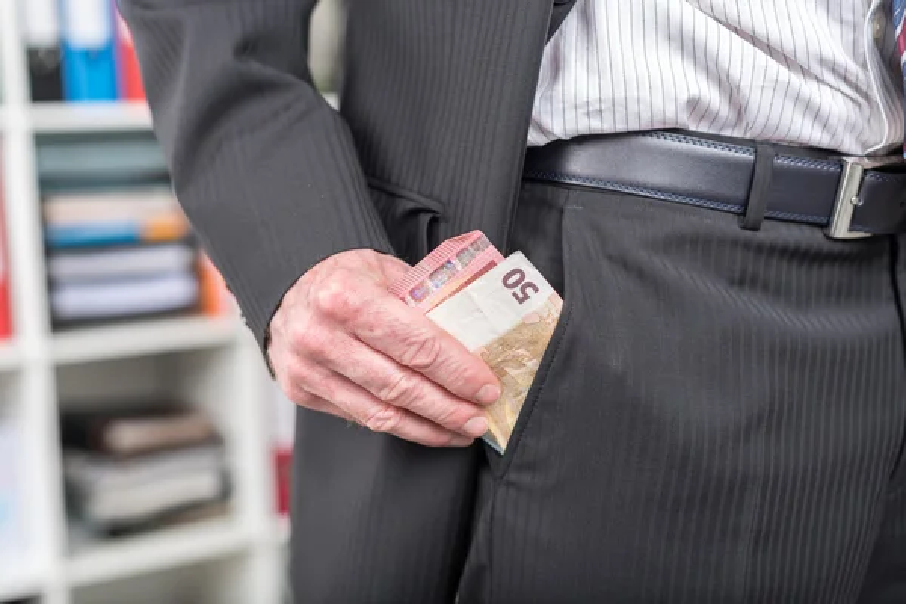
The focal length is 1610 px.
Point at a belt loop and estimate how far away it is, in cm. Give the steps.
Pixel: (758, 187)
Edge pixels: (751, 230), (766, 144)
Size in the image = sqrt((766 - 751)**2 + (230 - 144)**2) = 87 px
Actual size ~ 5.3 cm
Distance = focal length * actual size / size in the image = 1610 * 5.3 / 87 = 98.1 cm
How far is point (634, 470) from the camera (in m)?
0.960
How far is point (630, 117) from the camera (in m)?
0.971
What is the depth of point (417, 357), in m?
0.934
